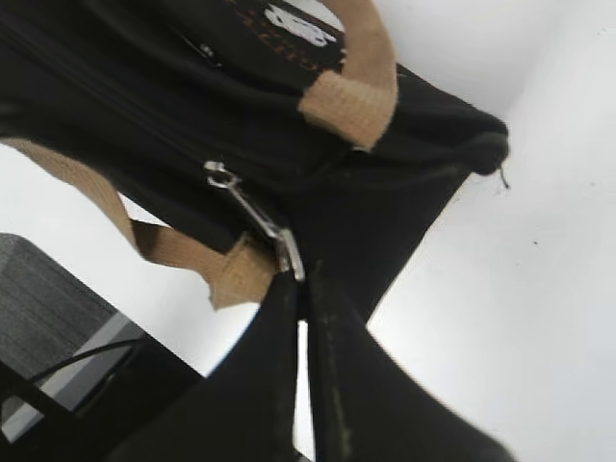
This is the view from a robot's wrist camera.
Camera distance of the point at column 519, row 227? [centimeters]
30.5

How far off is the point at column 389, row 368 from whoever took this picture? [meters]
0.078

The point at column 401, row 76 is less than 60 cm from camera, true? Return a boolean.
True

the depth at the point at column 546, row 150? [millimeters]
294

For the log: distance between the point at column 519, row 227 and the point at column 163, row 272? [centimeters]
26.0

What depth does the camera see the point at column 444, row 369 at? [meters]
0.330

